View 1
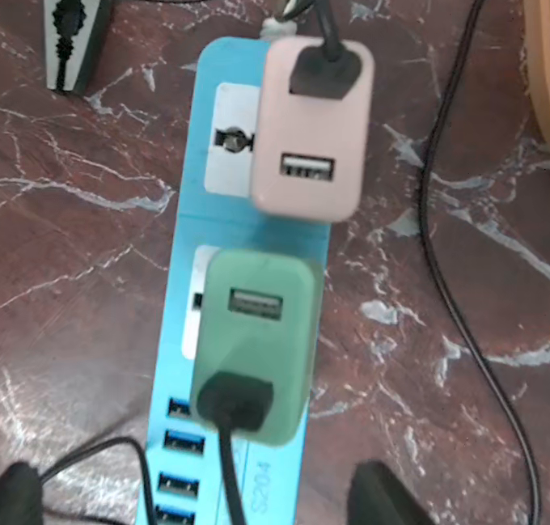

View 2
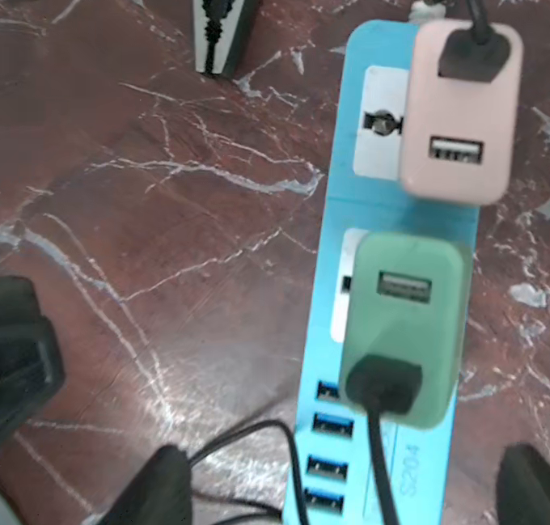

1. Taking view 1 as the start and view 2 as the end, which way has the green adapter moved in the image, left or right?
right
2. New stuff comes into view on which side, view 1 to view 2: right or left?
left
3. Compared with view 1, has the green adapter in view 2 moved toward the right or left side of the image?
right
